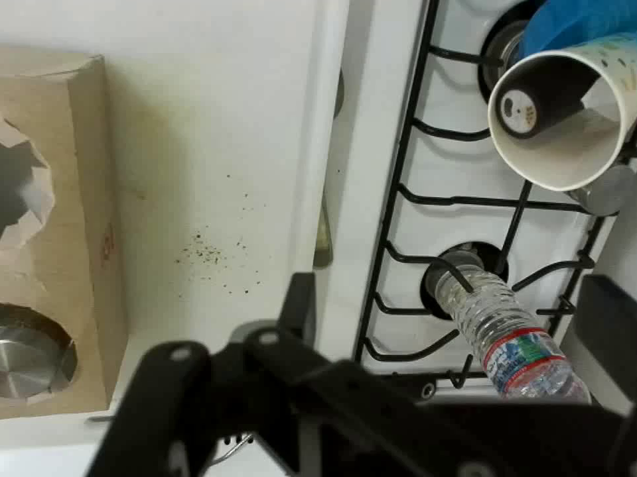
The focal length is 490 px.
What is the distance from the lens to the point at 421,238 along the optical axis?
459 millimetres

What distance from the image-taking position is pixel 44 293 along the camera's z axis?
0.924ft

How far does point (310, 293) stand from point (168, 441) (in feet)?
0.207

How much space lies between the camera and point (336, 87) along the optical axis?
33.3 centimetres

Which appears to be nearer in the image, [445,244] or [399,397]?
[399,397]

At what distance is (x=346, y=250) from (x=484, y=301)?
0.136 meters

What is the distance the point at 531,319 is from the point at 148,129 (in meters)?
0.339

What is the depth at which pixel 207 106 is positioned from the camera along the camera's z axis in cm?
32.4

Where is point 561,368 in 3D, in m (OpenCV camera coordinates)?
(0.186, 0.100, 0.361)

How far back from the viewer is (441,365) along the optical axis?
54.0 centimetres

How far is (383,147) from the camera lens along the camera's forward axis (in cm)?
40.0

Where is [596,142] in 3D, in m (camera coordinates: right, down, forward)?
(0.192, -0.067, 0.324)

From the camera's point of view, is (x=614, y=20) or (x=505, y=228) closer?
(x=614, y=20)

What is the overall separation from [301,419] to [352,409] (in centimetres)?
1.6

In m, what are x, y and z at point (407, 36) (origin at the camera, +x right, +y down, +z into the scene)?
(0.066, -0.151, 0.360)

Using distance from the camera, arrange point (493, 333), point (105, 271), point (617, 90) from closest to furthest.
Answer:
point (617, 90) → point (105, 271) → point (493, 333)

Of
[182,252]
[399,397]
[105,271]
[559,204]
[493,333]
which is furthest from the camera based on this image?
[559,204]

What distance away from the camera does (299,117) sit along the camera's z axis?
33.8 centimetres

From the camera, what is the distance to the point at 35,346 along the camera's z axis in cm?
28.4

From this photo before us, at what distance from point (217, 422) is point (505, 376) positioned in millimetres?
324

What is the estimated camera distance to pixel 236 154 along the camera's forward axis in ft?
1.121

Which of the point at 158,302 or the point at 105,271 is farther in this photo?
the point at 158,302
